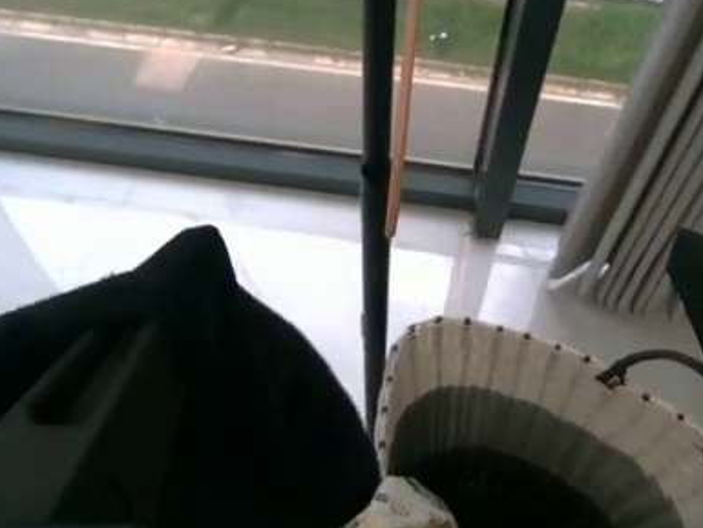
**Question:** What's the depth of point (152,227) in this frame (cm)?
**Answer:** 155.4 cm.

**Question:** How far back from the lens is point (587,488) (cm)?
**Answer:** 107.3 cm.

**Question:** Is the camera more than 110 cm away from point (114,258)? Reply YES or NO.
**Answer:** YES.

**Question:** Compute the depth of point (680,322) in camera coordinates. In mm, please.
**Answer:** 1304 mm.

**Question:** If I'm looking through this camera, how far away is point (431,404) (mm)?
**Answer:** 998 mm.

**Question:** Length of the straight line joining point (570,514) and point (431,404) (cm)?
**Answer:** 37.0 cm.

